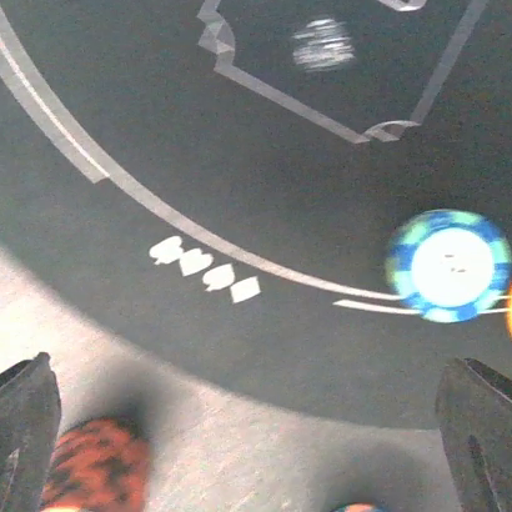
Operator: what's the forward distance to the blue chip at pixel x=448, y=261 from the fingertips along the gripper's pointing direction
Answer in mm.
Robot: ~79 mm
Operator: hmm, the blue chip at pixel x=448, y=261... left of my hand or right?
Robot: right
